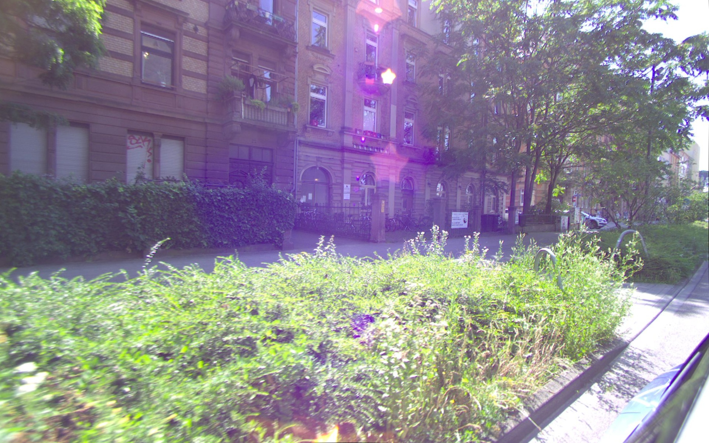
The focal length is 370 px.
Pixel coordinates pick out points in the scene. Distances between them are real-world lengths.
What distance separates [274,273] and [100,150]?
378 inches

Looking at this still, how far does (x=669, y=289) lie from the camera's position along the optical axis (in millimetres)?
7142

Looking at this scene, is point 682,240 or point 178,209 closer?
point 178,209

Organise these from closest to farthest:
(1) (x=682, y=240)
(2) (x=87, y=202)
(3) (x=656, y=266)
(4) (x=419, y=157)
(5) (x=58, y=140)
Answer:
(2) (x=87, y=202) < (3) (x=656, y=266) < (1) (x=682, y=240) < (5) (x=58, y=140) < (4) (x=419, y=157)

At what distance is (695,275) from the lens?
28.7 feet

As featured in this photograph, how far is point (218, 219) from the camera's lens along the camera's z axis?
9.37 m

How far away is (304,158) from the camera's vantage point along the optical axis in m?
18.2

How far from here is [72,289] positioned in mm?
5561

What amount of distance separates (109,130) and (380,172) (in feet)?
43.8

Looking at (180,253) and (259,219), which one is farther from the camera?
(259,219)

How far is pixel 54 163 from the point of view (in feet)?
39.2

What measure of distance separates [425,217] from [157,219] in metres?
14.4

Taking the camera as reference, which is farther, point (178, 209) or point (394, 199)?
point (394, 199)

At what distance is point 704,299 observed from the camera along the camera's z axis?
6.50 metres

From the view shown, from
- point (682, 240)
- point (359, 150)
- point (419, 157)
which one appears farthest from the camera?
point (419, 157)

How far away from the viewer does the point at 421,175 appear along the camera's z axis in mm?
24094

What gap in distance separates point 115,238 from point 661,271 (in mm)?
12248

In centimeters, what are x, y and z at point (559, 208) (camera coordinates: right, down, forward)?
(1407, -55, 2461)

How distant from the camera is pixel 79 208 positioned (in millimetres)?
7458

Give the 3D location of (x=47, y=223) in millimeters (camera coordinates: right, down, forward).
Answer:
(-5887, 119, 7129)

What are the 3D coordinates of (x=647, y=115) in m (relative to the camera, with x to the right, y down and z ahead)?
(11.88, -3.89, 14.61)

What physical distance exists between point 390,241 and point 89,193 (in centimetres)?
918

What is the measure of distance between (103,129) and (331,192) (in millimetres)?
10365
